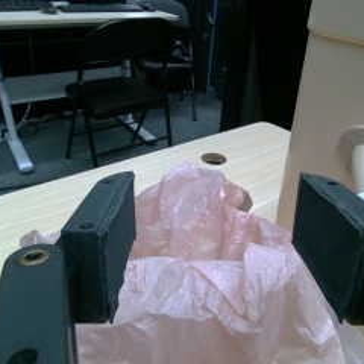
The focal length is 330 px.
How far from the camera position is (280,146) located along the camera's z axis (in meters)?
0.710

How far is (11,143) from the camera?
192.8cm

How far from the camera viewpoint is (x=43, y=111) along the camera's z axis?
90.58 inches

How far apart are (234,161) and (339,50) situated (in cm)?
46.8

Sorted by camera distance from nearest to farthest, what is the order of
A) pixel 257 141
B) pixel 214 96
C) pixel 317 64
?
pixel 317 64 → pixel 257 141 → pixel 214 96

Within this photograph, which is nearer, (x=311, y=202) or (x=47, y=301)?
(x=47, y=301)

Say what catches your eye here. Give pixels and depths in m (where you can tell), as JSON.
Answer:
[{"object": "black chair", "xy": [117, 83], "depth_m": 1.749}, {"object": "crumpled pink plastic bag", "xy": [208, 266]}]

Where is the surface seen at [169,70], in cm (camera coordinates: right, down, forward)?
(-8.7, -77.1, 227.9)

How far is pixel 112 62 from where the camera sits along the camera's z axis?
1.999 m

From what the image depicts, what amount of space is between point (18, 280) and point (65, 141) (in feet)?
7.077

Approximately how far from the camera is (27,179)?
1.698 meters

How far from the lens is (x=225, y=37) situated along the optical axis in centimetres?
237.3

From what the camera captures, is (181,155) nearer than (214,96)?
Yes

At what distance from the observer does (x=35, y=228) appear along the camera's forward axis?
44.7cm

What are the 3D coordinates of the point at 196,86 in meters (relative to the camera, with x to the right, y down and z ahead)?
(0.121, -0.780, 2.711)

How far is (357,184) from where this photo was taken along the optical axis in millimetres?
165

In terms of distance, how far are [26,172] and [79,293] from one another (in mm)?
1841

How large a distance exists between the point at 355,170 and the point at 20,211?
446mm
